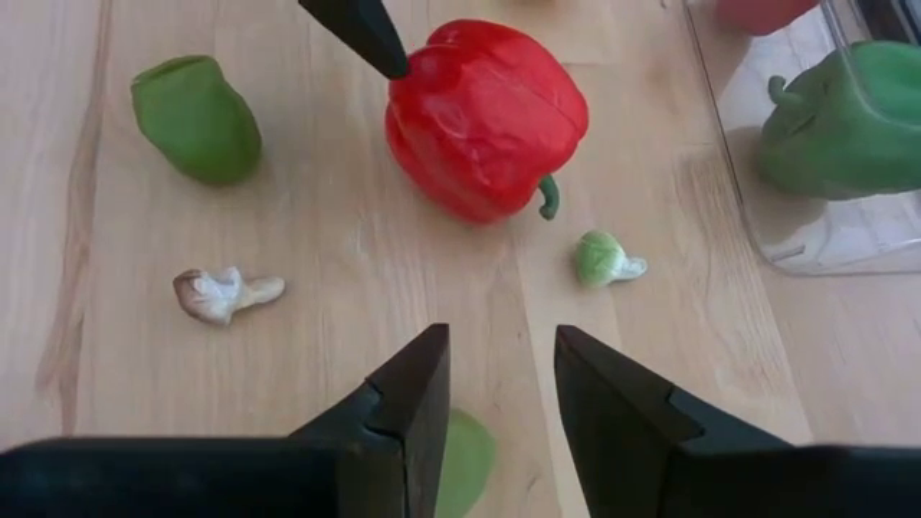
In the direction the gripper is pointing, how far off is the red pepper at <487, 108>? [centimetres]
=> roughly 9.0 cm
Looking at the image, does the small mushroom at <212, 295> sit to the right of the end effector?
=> nope
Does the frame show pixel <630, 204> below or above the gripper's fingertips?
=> above
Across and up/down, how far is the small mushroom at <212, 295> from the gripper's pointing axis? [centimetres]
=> 10.9 cm left / 2.0 cm down
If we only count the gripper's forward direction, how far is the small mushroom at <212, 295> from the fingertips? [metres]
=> roughly 0.068 m
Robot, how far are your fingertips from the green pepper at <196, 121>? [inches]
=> roughly 6.3 in
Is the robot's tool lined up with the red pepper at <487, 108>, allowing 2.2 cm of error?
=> nope
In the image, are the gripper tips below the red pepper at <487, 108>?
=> yep
